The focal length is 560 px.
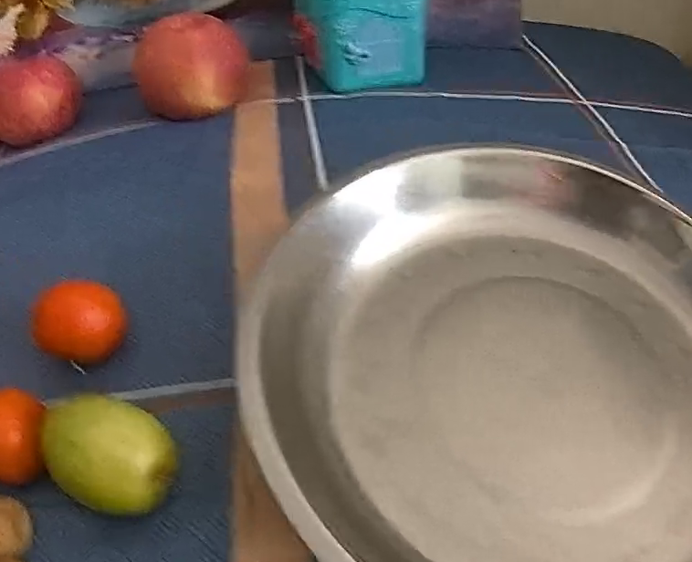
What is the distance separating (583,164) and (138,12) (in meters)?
0.338

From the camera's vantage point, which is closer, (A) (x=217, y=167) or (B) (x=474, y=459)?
(B) (x=474, y=459)

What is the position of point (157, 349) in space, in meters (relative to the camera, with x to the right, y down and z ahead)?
(-0.079, 0.028, 0.225)

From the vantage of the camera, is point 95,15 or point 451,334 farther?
point 95,15

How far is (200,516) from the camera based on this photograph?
0.173m

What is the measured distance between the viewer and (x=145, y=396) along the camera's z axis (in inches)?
8.24

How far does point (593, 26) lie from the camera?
19.89 inches

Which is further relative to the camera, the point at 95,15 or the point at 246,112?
the point at 95,15

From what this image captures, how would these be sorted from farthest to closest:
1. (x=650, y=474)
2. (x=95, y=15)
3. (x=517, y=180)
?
(x=95, y=15) → (x=517, y=180) → (x=650, y=474)

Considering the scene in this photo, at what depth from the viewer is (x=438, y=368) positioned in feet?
0.707

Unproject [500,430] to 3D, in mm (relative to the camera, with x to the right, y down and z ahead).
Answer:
(58, 51, 195)

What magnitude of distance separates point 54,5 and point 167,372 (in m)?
0.348

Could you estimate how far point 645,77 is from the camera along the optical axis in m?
0.430

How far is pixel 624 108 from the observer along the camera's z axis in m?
0.378

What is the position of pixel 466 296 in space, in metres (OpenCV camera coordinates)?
(0.053, 0.005, 0.241)

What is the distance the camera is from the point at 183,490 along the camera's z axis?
7.09 inches

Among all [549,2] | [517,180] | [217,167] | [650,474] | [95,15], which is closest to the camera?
[650,474]

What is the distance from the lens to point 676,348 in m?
0.222

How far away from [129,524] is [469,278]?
0.572ft

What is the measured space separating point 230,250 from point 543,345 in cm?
14.6

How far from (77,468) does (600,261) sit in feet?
0.796

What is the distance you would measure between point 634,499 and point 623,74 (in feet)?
1.281

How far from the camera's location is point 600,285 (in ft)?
0.809
